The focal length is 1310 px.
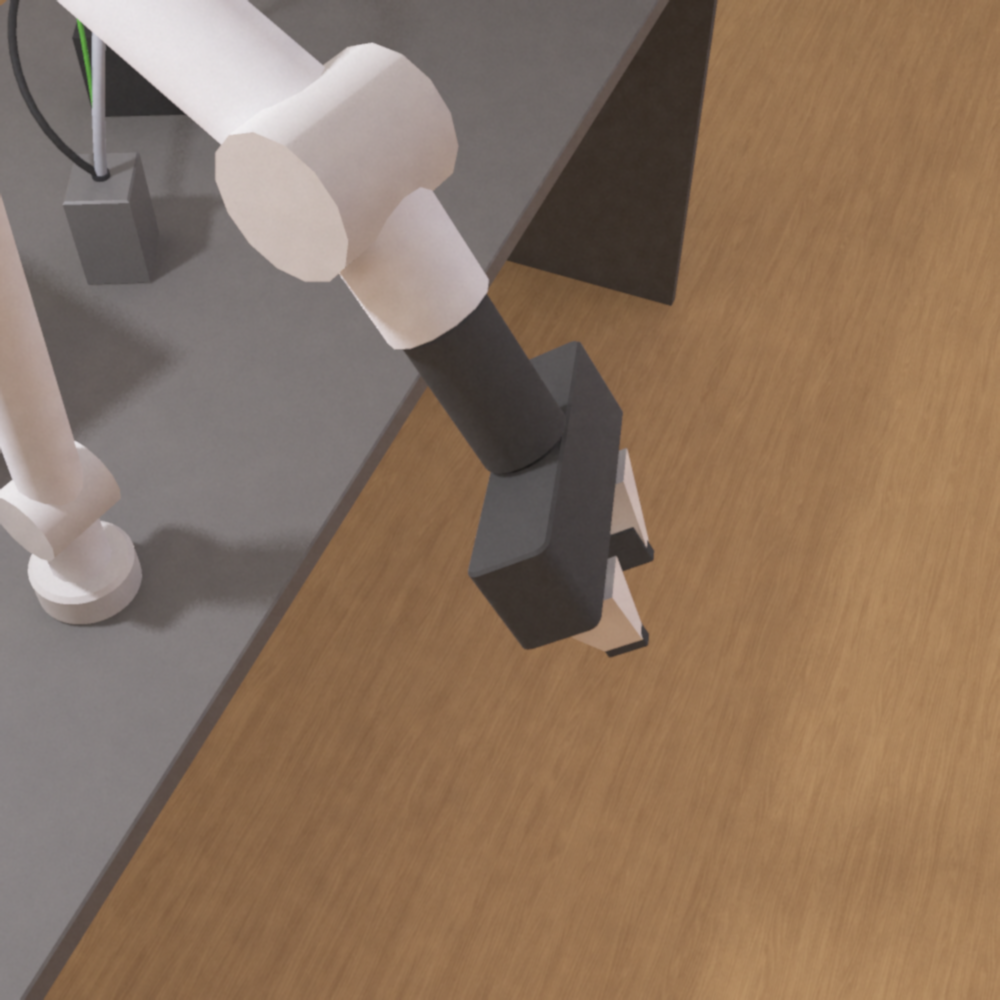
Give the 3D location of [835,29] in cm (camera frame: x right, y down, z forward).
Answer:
(73.2, -102.7, 286.4)

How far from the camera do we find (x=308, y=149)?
44.7 centimetres

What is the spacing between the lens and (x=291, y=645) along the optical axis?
1.853m

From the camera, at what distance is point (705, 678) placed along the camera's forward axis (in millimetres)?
1822

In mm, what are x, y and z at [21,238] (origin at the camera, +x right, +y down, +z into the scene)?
(-476, -260, 1306)

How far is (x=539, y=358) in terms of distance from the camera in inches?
24.15

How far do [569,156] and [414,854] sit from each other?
0.872 metres

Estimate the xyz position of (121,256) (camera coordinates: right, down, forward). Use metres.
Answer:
(-0.357, -0.229, 1.236)

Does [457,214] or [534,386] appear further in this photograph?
[457,214]

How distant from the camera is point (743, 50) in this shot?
281.1 cm

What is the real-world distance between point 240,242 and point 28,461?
0.483 metres

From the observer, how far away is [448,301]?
0.497 meters

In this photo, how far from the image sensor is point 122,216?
1.201 metres

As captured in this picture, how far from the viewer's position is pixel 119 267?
1247 millimetres

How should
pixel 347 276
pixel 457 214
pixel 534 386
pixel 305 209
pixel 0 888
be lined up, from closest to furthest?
pixel 305 209 < pixel 347 276 < pixel 534 386 < pixel 0 888 < pixel 457 214

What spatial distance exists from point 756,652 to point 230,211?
147.2 centimetres

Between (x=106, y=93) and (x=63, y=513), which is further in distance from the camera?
(x=106, y=93)

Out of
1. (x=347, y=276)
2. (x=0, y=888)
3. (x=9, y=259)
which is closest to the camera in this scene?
(x=347, y=276)

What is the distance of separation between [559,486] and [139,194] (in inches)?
33.23

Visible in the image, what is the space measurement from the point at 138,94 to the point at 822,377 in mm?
1233

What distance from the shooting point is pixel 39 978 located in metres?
0.848

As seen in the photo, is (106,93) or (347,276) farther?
(106,93)

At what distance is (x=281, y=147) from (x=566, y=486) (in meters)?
0.173
